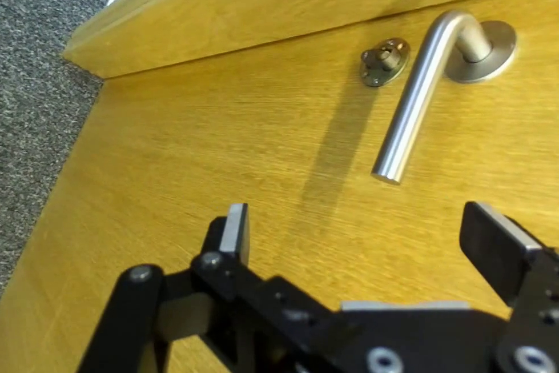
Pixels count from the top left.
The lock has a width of 1.3in.
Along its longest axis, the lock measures 1.9in.
